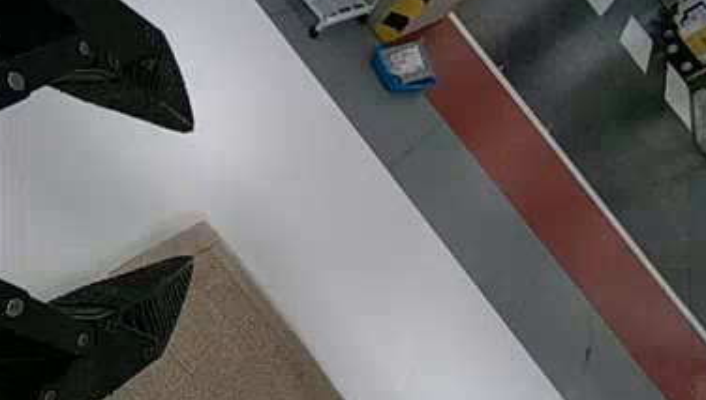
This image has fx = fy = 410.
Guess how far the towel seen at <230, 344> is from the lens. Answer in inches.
9.8 inches.
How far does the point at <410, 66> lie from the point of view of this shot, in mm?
1871 millimetres.
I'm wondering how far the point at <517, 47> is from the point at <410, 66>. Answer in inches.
66.3 inches.
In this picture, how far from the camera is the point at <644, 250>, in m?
2.839 metres.
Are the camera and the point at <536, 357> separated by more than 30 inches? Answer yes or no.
Yes.
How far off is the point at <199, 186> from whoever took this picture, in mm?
292 millimetres.
